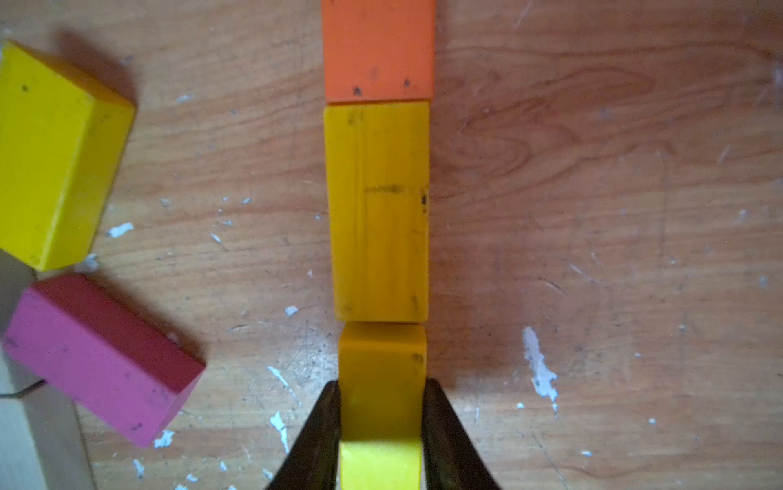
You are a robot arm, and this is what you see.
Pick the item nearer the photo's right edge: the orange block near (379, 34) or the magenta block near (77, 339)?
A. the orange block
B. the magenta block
A.

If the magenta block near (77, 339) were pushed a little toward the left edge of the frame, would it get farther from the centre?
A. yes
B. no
A.

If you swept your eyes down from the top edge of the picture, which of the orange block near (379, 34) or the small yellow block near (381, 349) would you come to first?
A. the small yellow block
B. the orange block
B.

